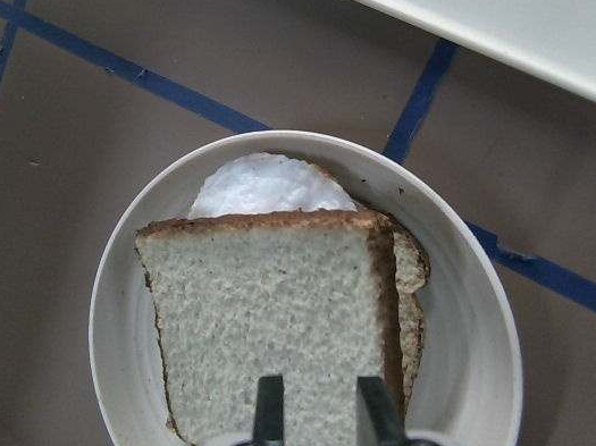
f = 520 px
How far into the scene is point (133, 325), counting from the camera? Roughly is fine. ~27 centimeters
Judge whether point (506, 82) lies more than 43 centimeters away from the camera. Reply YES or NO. NO
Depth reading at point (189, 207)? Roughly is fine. ~25 centimeters
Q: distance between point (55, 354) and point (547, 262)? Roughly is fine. ~27 centimeters
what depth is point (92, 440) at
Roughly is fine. ~30 centimeters
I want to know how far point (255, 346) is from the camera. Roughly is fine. ~21 centimeters
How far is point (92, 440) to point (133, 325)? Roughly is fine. ~9 centimeters
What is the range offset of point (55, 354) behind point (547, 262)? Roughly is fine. ~10 centimeters
